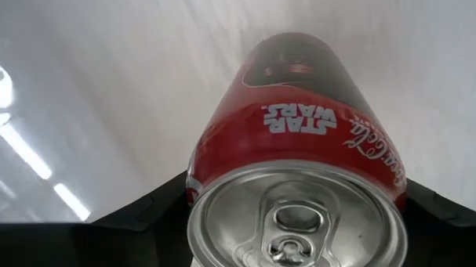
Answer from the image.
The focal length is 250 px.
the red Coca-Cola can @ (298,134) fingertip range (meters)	0.052
